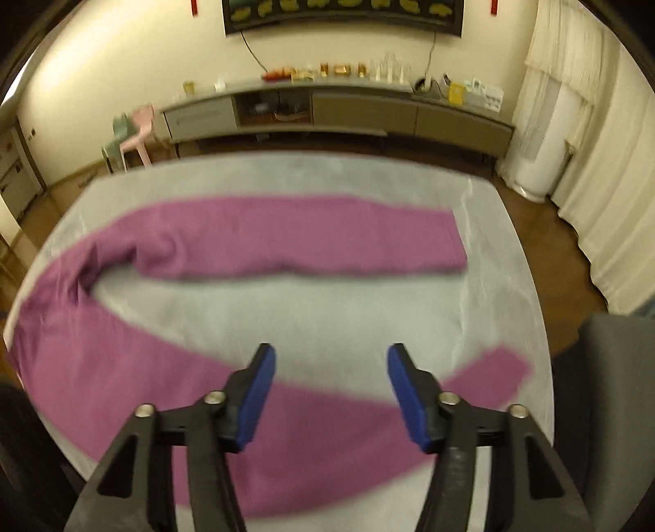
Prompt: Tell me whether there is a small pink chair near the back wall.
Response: Yes, a small pink chair stands near the back wall.

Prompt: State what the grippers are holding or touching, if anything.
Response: The grippers are open and don't appear to be holding anything.

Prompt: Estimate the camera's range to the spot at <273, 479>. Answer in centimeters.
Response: 16.9 cm

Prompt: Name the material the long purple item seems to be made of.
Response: Soft knitted or woven fabric

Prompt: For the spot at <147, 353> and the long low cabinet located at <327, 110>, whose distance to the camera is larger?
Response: the long low cabinet located at <327, 110>

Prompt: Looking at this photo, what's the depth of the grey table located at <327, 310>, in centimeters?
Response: 26.9 cm

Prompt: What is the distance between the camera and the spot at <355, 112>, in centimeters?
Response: 113.8 cm

